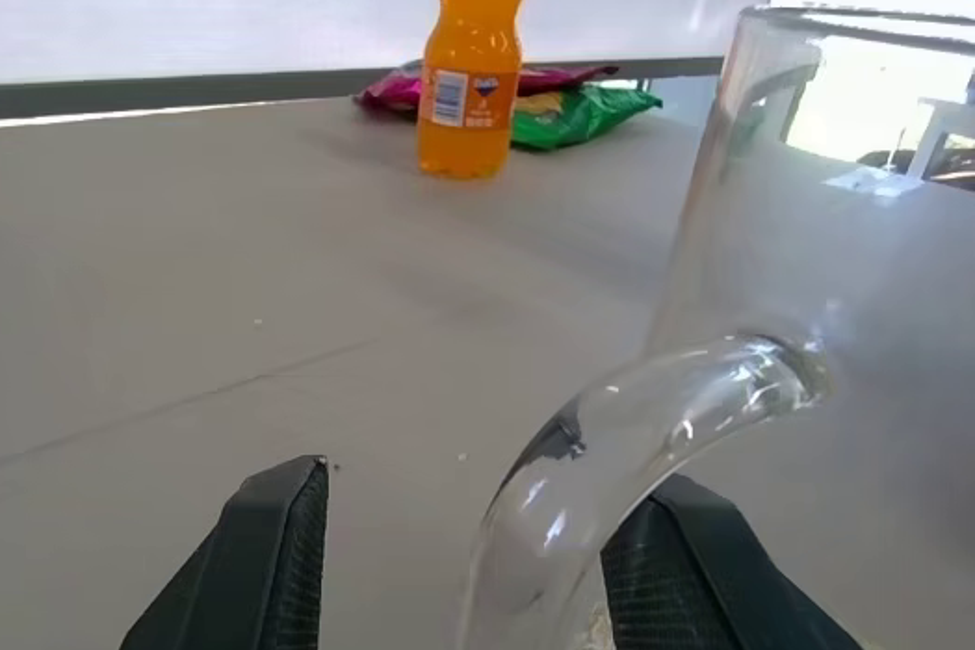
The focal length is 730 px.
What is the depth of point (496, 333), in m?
0.296
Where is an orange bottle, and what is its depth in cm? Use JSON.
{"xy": [474, 51], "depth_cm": 44.7}
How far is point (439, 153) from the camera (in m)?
0.484
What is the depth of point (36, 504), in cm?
19.4
